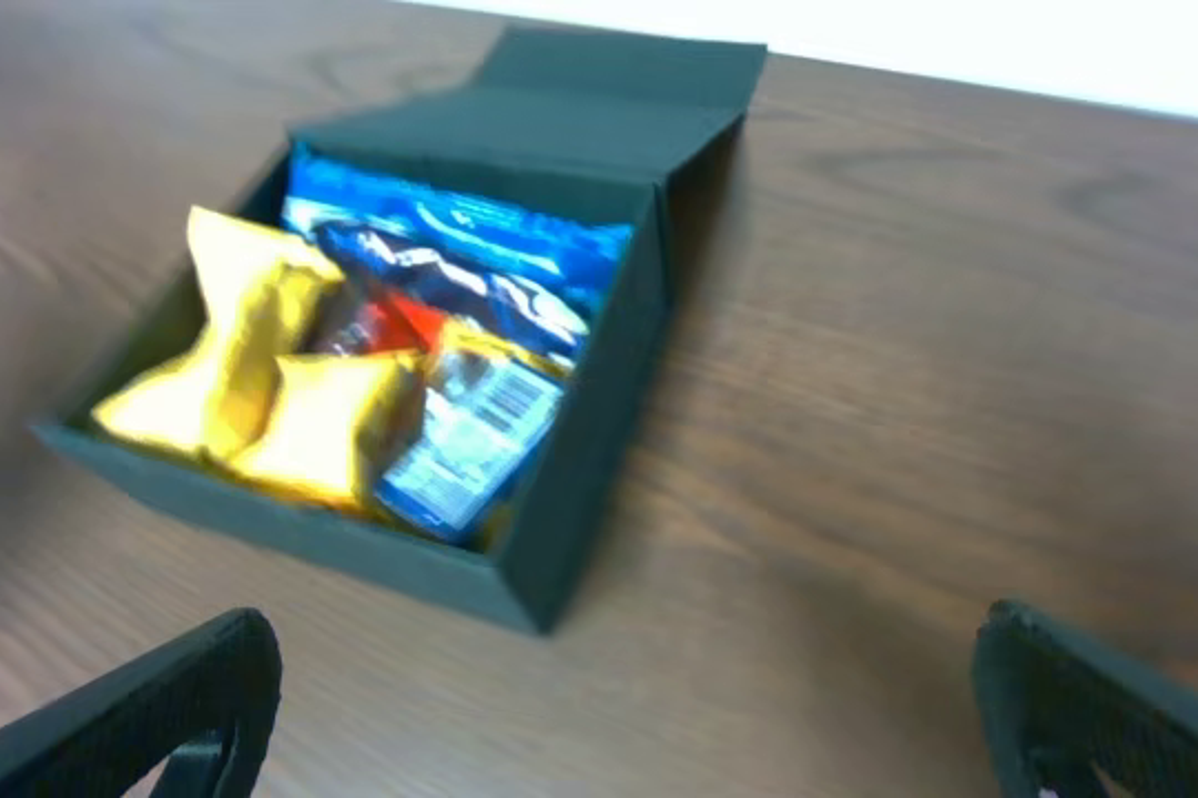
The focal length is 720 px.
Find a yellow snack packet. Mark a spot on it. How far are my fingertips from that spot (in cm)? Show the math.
Where the fingertips would meet: at (617, 660), depth ≈ 9.5 cm
Yellow snack packet: at (311, 455), depth ≈ 26.0 cm
Forward = object depth − fingertip depth = 26.0 − 9.5 = 16.5 cm
Right of the fingertips ≈ -11.1 cm
Down from the fingertips ≈ -1.3 cm
Distance = √(forward² + right² + down²) = √(16.5² + (-11.1)² + (-1.3)²) = 19.9 cm
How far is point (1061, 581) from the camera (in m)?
0.273
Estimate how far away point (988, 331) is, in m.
0.342
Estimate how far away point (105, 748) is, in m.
0.064
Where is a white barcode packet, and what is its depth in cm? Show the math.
Location: (455, 468)
Opposite edges: (414, 523), (529, 371)
Span in pixels = √((529 − 414)² + (523 − 371)²) = 191 px
Actual span ≈ 7.2 cm
Distance = focal length × actual span / span in pixels = 720 × 7.2 / 191 = 27.1 cm
